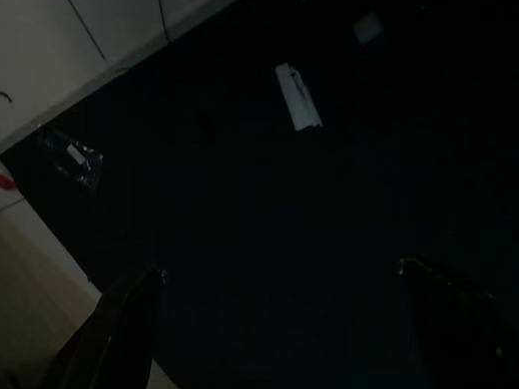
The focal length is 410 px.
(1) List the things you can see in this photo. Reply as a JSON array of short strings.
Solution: ["black surface", "pale torn strip", "small grey square piece", "clear plastic wrapper with a white label", "pale tiled surface", "red item at the left edge", "two dark gripper fingers"]
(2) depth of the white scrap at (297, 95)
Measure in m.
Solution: 0.572 m
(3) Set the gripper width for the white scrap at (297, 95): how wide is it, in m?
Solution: 0.034 m
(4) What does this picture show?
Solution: A dim view past two dark gripper fingers of a black surface with a pale torn strip, a small grey piece and a clear plastic wrapper on it, and lighter surfaces along its left side.
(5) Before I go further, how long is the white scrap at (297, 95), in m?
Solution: 0.094 m
